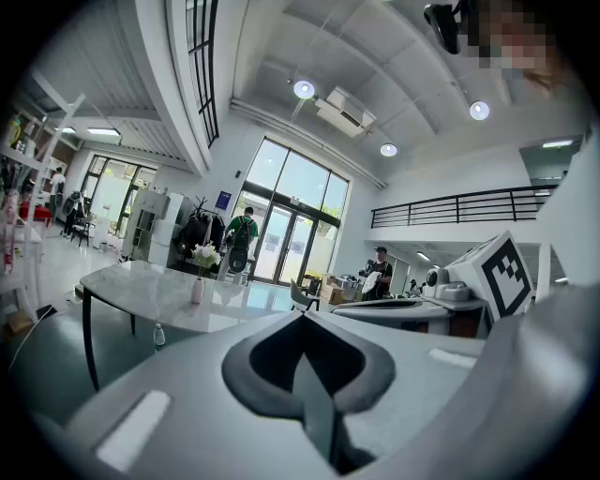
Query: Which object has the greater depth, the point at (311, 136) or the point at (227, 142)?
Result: The point at (311, 136).
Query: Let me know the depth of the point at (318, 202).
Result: Approx. 4.79 meters.
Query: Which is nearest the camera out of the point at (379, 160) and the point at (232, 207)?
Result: The point at (232, 207).
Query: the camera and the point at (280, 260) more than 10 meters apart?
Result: No.
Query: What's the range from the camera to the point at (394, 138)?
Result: Approx. 3.94 meters.
